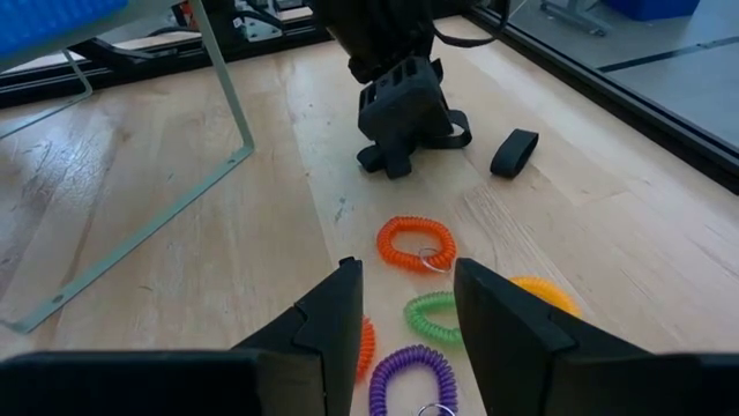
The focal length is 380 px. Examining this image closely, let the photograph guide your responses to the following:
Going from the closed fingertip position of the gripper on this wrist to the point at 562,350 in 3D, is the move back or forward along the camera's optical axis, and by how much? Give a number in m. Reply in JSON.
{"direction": "back", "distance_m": 0.052}

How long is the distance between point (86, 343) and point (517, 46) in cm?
53.4

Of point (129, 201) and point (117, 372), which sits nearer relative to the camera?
point (117, 372)

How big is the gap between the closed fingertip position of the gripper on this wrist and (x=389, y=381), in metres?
0.119

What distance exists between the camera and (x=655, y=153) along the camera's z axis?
0.314 metres

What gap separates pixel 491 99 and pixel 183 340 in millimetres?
361

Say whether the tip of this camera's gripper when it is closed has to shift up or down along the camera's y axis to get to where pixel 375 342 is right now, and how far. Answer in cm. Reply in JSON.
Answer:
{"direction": "down", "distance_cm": 5.9}

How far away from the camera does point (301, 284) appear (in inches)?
9.97

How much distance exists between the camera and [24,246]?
301 millimetres

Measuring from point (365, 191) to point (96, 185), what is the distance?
262mm

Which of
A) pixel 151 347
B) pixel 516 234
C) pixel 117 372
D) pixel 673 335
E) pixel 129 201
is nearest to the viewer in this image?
pixel 117 372

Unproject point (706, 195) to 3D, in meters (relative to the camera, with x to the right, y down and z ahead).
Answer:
(0.250, -0.011, 0.275)

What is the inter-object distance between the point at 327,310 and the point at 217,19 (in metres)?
0.548

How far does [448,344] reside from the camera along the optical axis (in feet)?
0.703

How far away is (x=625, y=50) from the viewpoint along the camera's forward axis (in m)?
2.295

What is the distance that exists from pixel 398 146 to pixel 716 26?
3.273 metres

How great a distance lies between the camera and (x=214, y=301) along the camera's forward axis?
0.817 ft

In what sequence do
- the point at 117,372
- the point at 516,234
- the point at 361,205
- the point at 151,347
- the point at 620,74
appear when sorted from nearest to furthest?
the point at 117,372
the point at 151,347
the point at 516,234
the point at 361,205
the point at 620,74

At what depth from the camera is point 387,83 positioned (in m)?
0.239

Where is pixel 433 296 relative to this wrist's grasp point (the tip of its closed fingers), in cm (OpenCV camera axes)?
(2.9, 3.5, 12.6)

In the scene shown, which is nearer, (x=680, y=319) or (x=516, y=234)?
(x=680, y=319)

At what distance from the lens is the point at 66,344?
0.769 ft

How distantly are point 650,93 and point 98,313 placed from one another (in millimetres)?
2463

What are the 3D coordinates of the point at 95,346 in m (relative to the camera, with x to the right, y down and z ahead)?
(-0.174, 0.085, 0.232)

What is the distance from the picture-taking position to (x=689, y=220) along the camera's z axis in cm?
26.1

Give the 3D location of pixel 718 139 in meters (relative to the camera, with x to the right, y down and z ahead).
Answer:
(0.274, -0.057, 0.290)

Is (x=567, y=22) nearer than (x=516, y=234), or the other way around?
(x=516, y=234)
